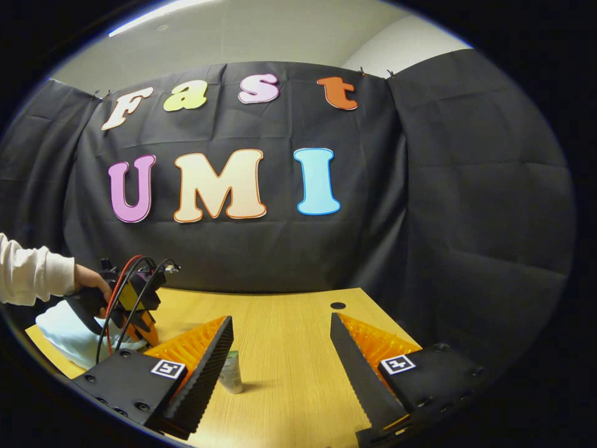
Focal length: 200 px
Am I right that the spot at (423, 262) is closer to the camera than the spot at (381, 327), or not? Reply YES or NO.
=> NO
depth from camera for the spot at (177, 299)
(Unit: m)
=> 0.617 m
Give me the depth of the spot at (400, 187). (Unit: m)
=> 0.795 m
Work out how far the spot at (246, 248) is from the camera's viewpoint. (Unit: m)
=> 0.721 m
